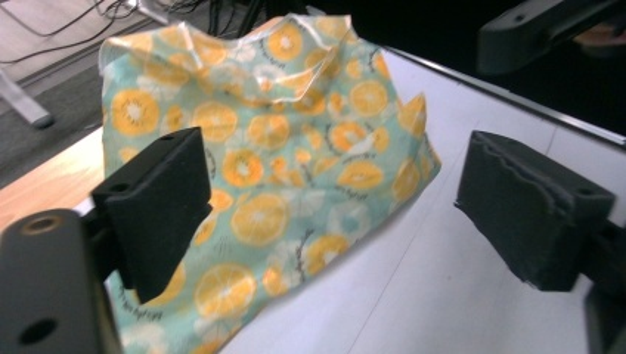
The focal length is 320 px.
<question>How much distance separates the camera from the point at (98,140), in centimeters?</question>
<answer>39.9 cm</answer>
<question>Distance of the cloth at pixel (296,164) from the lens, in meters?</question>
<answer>0.372 m</answer>
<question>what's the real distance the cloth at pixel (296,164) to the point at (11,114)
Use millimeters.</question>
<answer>1395 mm</answer>
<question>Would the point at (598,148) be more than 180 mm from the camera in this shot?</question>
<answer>Yes</answer>
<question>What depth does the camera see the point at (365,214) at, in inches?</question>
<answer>11.9 in</answer>
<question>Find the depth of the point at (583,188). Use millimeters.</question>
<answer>67 mm</answer>
